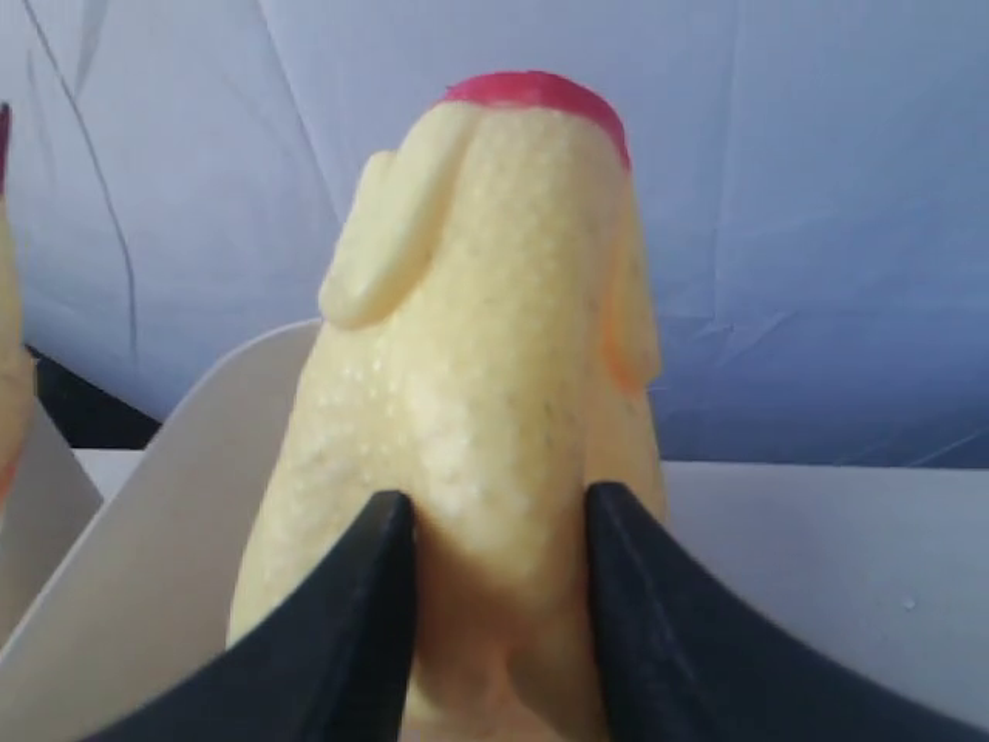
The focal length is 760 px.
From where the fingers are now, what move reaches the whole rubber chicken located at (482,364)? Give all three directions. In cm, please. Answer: 0.3 cm left, 3.1 cm up, 0.3 cm forward
